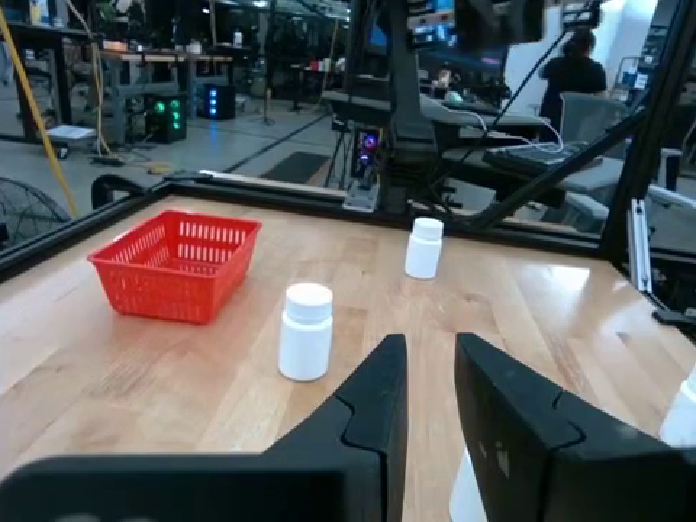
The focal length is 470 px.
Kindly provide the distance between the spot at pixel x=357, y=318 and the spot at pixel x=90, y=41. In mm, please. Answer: 3703 mm.
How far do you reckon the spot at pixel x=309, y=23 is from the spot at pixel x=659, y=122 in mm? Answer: 4229 mm.
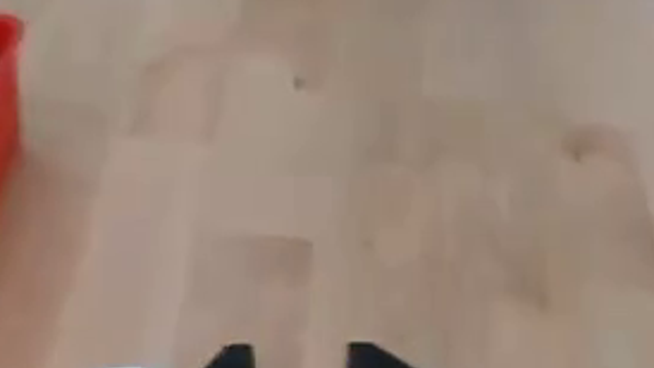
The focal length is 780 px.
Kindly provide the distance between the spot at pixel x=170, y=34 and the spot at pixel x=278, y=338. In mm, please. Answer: 184 mm.
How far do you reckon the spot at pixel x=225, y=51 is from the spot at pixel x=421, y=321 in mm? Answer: 174 mm.
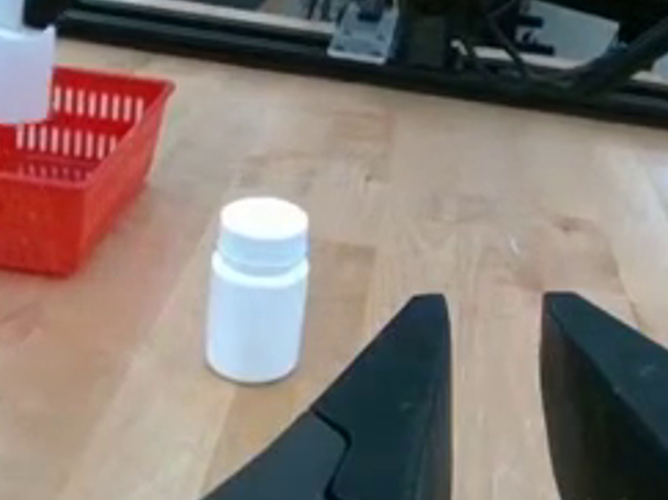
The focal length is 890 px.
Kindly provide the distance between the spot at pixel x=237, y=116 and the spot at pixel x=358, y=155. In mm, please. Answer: 100 mm.
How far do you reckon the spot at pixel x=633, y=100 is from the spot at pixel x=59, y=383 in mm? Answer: 537 mm.
